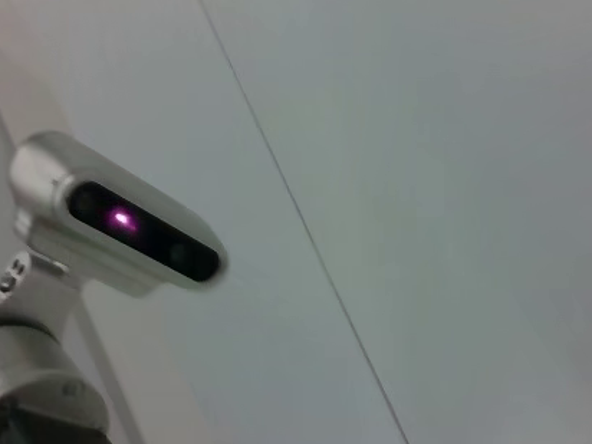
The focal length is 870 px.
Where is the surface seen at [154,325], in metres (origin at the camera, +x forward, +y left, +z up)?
(1.210, 0.196, -0.144)

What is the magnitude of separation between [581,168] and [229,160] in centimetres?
39.2

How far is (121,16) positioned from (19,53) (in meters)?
0.51

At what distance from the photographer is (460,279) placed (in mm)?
598

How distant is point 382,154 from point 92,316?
3.112 feet

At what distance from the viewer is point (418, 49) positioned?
565 millimetres

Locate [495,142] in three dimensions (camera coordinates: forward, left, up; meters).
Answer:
(0.534, -0.122, 0.049)

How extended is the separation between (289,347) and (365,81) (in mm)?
309

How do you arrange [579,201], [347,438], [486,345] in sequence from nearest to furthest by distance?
1. [579,201]
2. [486,345]
3. [347,438]

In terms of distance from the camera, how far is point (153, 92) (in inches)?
35.03

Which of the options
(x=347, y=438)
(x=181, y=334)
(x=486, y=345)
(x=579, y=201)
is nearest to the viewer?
(x=579, y=201)

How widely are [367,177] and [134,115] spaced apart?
372 millimetres

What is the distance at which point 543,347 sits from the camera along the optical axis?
55.2 cm

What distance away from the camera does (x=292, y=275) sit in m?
0.78

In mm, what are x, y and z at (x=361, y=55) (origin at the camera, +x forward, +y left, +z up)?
(612, -46, 116)

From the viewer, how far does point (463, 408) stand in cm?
64.1

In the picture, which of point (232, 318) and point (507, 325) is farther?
point (232, 318)

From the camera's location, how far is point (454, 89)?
0.55 metres

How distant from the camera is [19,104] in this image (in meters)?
1.42

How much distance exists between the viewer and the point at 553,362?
54.9cm

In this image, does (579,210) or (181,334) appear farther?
(181,334)

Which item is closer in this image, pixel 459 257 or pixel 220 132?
pixel 459 257

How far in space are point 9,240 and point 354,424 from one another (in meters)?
0.91
